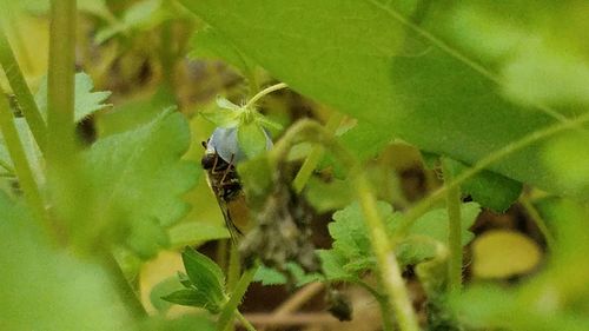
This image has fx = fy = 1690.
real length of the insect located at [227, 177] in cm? Around 1.1 cm, longest side.
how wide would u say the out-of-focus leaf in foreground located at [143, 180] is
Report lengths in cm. Around 1.1 cm across.
